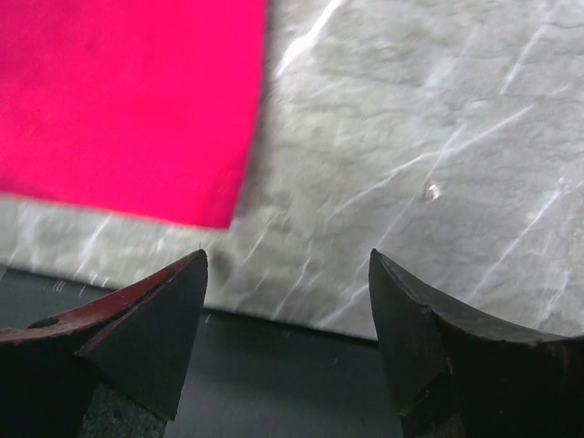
Which way is the red cloth seen at x=129, y=98, left or right of the gripper jaws? Left.
In the direction the fingers point, how far is the red cloth seen at x=129, y=98 ahead of the jaws? Approximately 48 mm.
